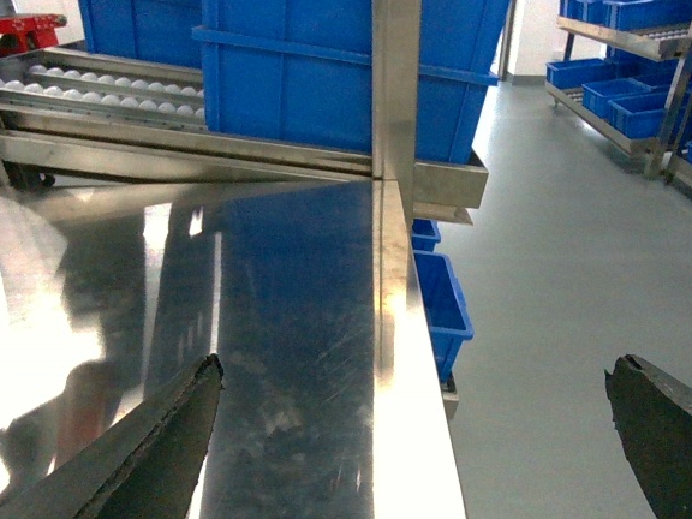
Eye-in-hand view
Which is the more faraway one, the surface at (x=679, y=422) or the surface at (x=472, y=51)?
A: the surface at (x=679, y=422)
B: the surface at (x=472, y=51)
=> B
Looking at this photo, what's the depth of the surface at (x=493, y=41)?
A: 56.3 inches
B: 27.9 inches
C: 13.8 inches
D: 113.8 inches
=> B
Would the surface at (x=82, y=49) be more than 30 inches from the camera in this shot?
A: No
B: Yes
=> B
Guess how far the surface at (x=72, y=133) is from the lens.
A: 30.6 inches
B: 60.4 inches
C: 43.0 inches
D: 21.7 inches
=> A
Between the surface at (x=83, y=118) and the surface at (x=218, y=512), what's closest to the camera?
A: the surface at (x=83, y=118)
B: the surface at (x=218, y=512)
=> B
